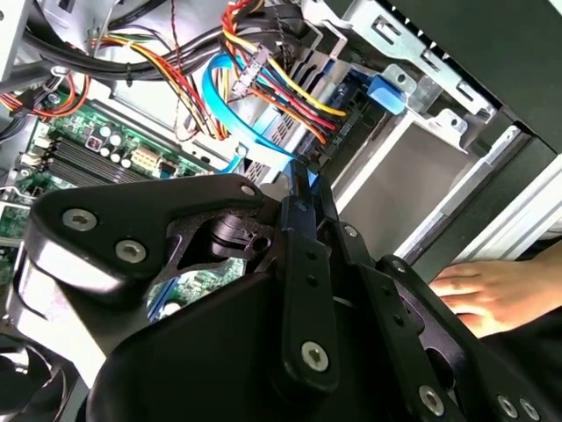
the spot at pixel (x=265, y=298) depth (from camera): 8.3 centimeters
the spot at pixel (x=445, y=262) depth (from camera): 18.6 centimeters
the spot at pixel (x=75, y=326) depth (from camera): 6.7 centimeters
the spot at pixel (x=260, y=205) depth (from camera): 11.2 centimeters
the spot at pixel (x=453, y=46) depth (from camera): 13.5 centimeters
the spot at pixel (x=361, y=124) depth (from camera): 16.6 centimeters
